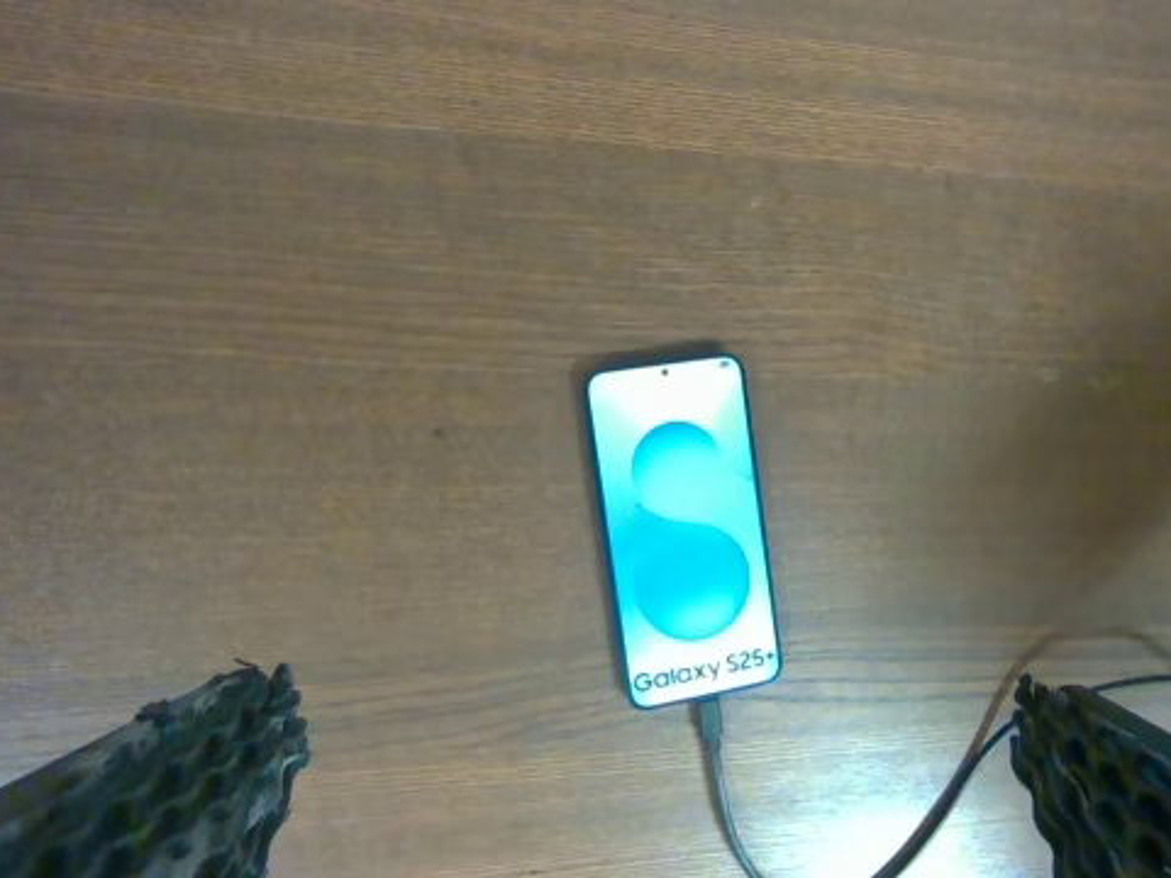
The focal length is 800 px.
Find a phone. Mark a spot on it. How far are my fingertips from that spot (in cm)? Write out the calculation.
Where the fingertips would meet: at (666, 720), depth ≈ 9.5 cm
Phone: at (664, 406), depth ≈ 36.3 cm
Ahead = object depth − fingertip depth = 36.3 − 9.5 = 26.8 cm
Right of the fingertips ≈ -0.3 cm
Down from the fingertips ≈ -4.9 cm
Total distance = √(ahead² + right² + down²) = √(26.8² + (-0.3)² + (-4.9)²) = 27.2 cm
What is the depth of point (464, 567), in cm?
35.3
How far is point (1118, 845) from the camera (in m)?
0.081
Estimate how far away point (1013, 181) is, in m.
0.414
